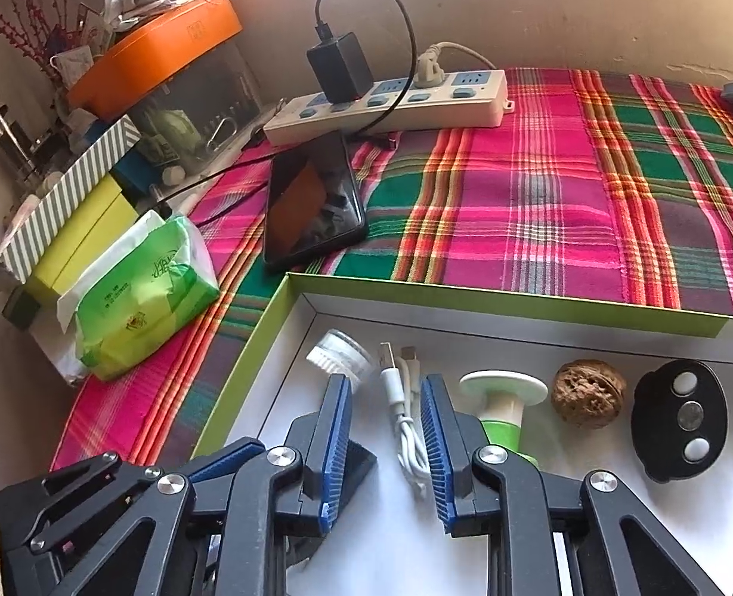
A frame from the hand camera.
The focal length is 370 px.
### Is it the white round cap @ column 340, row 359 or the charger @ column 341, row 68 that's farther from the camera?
the charger

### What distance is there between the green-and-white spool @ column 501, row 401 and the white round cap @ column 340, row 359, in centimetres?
I get 6.7 centimetres.

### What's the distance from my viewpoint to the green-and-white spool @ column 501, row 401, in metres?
The green-and-white spool @ column 501, row 401 sits about 0.118 metres away.

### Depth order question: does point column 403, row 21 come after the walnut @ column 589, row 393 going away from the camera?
yep

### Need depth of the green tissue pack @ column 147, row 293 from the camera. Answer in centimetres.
About 22.3 centimetres.

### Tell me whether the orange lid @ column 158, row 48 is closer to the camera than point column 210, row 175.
yep

